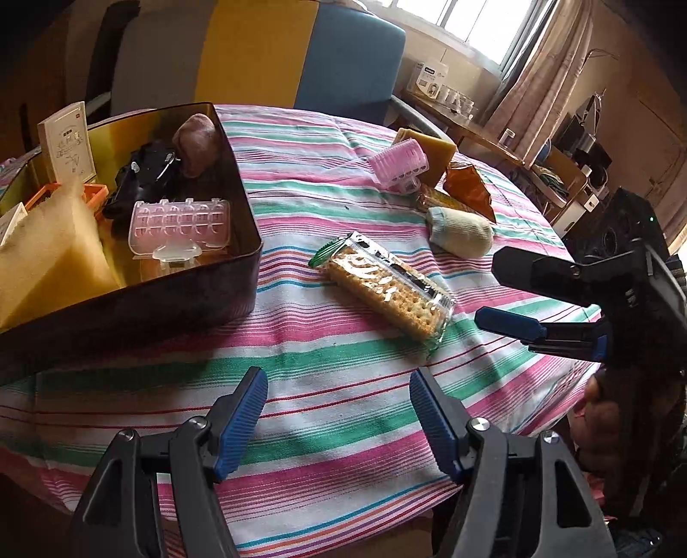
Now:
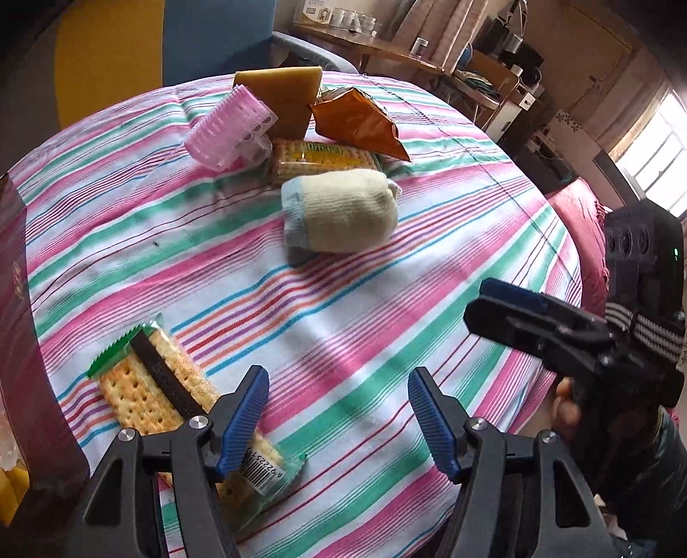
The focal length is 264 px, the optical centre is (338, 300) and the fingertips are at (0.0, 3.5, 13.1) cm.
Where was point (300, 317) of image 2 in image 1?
[437, 275]
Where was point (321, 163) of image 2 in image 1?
[449, 205]
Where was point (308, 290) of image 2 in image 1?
[440, 267]
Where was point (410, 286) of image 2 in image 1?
[492, 287]
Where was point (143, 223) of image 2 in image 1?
[335, 193]
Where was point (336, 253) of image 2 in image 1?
[455, 254]
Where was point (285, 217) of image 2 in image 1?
[433, 223]
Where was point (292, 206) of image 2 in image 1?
[439, 218]
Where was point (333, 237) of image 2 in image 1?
[459, 241]
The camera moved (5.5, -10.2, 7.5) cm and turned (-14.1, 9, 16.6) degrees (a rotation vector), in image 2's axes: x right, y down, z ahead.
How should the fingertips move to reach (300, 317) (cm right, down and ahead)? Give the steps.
Match in image 1: (437, 275)
Lens distortion: small
Without the rotation = (437, 275) rotated by (14.1, -9, -16.6) degrees = (376, 187)
Parallax in y = 187 - 317 = -130 px
Pixels from centre = 187 - 300 = -113 px
Depth = (focal length * move down - pixels from centre * move ahead) / parallax = (264 * (-10.2) - (-113) * 7.5) / (-130) = (-2692.8 - (-847.5)) / (-130) = -1845.3 / (-130) = 14.2 cm
Right of the camera = (x - centre x) * depth / focal length = (300 - 338) * 14.2 / 264 = -2.0 cm
Down from the camera = (y - centre y) * depth / focal length = (317 - 300) * 14.2 / 264 = 0.9 cm
From the fingertips = (right, down, depth) - fingertips = (-2.0, 0.9, 14.2) - (0.0, 3.5, 13.1) = (-2.0, -2.6, 1.1) cm
Is that point where the fingertips would close? no
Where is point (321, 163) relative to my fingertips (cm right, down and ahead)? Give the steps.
Match in image 1: (449, 205)
Lens distortion: too large to triangulate
Estimated depth ~ 18.1 cm
Right of the camera ~ -1.2 cm
Down from the camera ~ -10.3 cm
From the fingertips = (right, down, depth) - fingertips = (-1.2, -10.3, 18.1) - (0.0, 3.5, 13.1) = (-1.2, -13.8, 5.0) cm
Is that point where the fingertips would close? no
